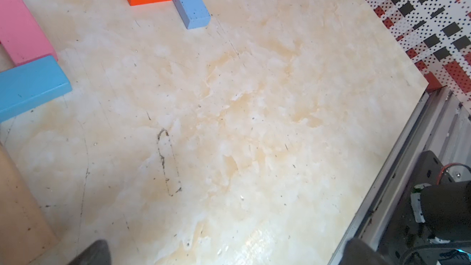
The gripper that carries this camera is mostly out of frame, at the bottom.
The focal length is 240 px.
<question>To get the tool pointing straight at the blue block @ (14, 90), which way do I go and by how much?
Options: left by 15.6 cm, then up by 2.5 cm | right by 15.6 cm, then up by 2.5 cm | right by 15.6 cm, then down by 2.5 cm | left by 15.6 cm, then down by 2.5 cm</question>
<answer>left by 15.6 cm, then up by 2.5 cm</answer>
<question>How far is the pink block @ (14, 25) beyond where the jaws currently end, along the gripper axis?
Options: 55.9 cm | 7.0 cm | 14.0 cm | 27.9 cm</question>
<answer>14.0 cm</answer>
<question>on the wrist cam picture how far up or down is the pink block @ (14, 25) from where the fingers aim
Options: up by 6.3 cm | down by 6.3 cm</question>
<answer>up by 6.3 cm</answer>
